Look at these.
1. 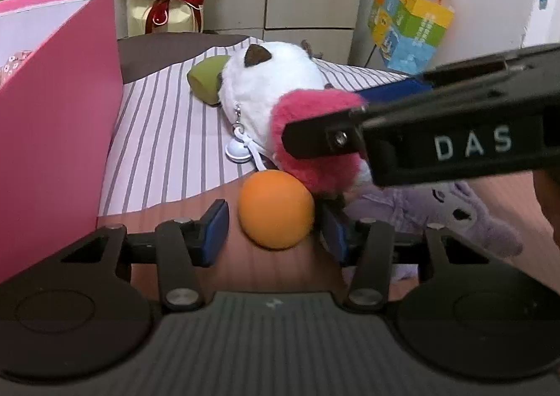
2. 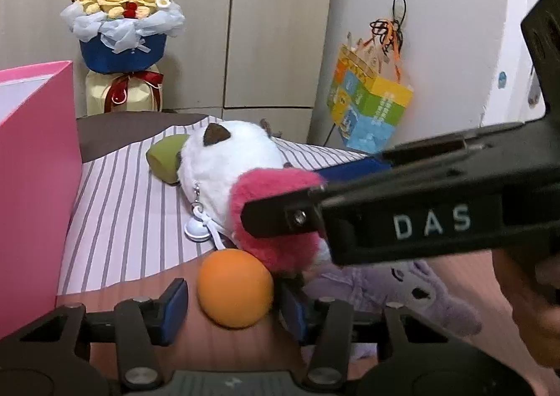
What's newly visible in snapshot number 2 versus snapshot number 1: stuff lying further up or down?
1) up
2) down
1
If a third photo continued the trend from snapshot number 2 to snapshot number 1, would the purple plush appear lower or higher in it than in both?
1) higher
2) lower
1
